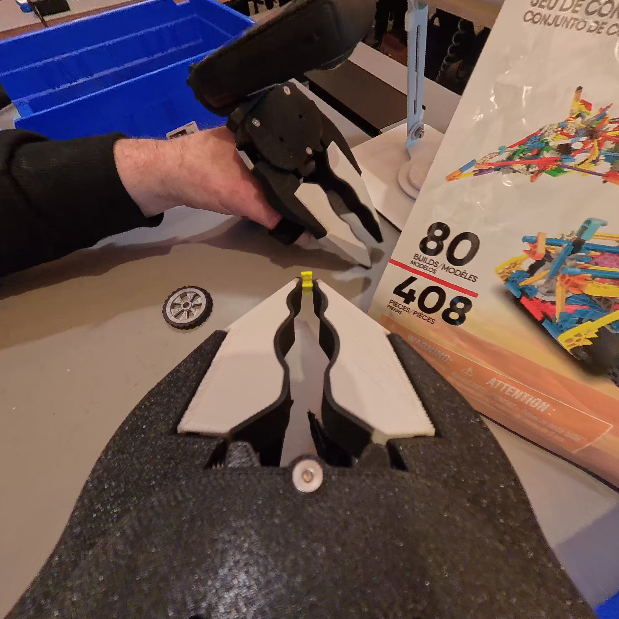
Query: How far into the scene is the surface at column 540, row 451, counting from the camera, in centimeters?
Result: 18.8 centimeters.
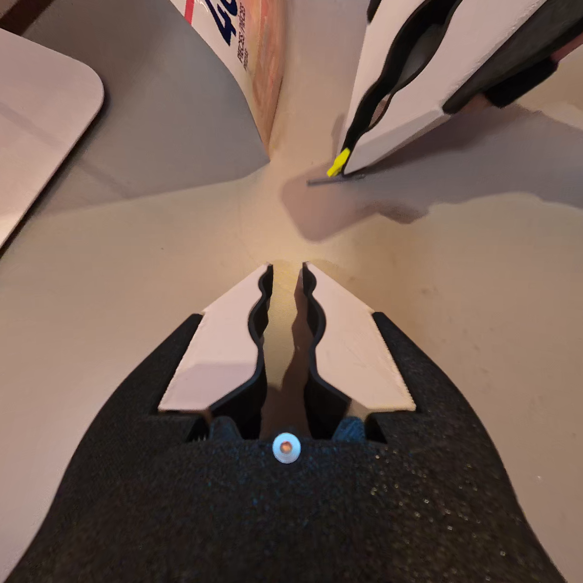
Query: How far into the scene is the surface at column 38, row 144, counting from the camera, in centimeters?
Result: 15.5 centimeters.
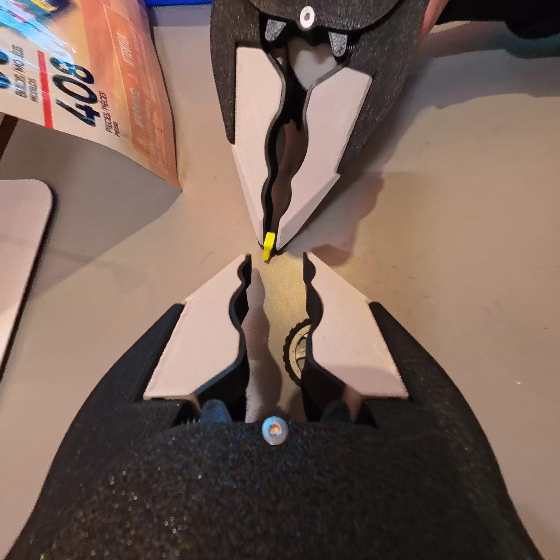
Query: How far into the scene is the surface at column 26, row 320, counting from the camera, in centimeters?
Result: 18.4 centimeters.
